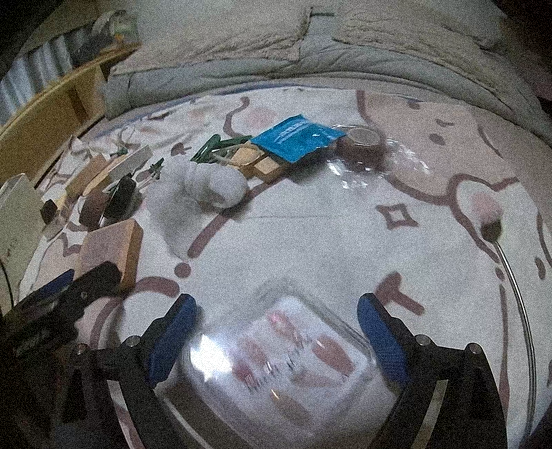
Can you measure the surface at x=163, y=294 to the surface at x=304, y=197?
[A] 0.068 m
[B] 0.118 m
[B] 0.118 m
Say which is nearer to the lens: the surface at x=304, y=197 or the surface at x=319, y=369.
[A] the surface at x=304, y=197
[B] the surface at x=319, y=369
[B] the surface at x=319, y=369
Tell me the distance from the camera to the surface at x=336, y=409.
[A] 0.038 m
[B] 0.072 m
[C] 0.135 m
[B] 0.072 m
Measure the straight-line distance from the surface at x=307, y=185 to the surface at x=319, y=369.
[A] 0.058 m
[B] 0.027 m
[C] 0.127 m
[C] 0.127 m
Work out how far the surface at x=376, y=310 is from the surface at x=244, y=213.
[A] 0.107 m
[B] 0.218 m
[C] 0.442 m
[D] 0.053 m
[A] 0.107 m
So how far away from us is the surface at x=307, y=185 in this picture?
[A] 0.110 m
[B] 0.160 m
[B] 0.160 m
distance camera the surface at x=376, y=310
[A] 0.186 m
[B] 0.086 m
[B] 0.086 m
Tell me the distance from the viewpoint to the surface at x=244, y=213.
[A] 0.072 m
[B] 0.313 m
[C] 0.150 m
[C] 0.150 m
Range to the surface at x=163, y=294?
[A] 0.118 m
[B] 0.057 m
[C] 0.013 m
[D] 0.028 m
[A] 0.118 m
